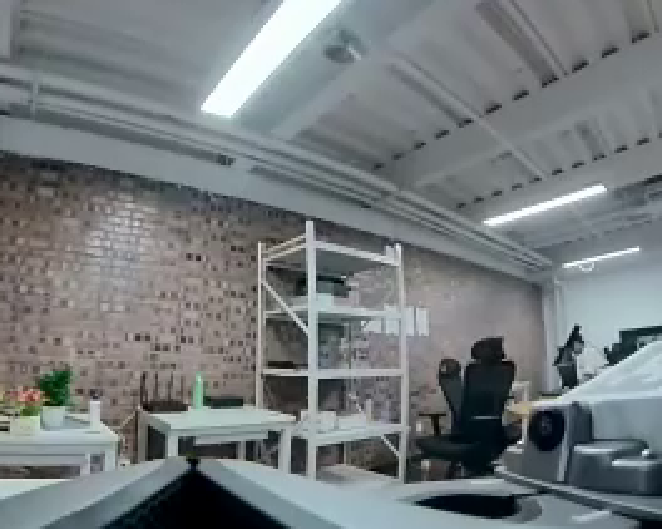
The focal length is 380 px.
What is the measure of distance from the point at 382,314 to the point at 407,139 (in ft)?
5.070

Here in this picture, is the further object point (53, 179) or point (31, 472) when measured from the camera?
point (53, 179)

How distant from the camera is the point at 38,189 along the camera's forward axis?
6.036ft

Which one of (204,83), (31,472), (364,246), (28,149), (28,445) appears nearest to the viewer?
(28,445)

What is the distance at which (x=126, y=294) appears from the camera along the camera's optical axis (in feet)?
6.960

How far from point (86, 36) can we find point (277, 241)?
2036 millimetres

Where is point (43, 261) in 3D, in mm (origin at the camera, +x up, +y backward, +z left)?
(36, -1785, 1655)

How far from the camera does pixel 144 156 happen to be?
2.404 meters

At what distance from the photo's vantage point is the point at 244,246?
2.854 meters

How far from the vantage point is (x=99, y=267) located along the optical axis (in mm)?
2030

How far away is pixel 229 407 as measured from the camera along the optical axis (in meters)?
2.340

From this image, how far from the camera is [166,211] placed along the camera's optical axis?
2454 mm

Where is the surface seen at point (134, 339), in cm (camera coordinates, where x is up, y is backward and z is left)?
(-47.6, -209.8, 119.6)

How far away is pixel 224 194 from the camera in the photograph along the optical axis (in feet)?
9.235

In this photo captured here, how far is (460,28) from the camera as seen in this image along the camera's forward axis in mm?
2213

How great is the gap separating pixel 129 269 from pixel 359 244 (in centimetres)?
228.8

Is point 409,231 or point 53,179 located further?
point 409,231

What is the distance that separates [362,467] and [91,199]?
3173 millimetres

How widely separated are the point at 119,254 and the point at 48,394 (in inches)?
46.26

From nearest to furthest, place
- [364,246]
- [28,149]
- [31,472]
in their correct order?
1. [31,472]
2. [28,149]
3. [364,246]

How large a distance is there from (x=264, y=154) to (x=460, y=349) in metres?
3.377

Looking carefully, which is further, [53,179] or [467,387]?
[467,387]

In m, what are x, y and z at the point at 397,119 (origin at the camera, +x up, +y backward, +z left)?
(1.143, -3.090, -0.564)
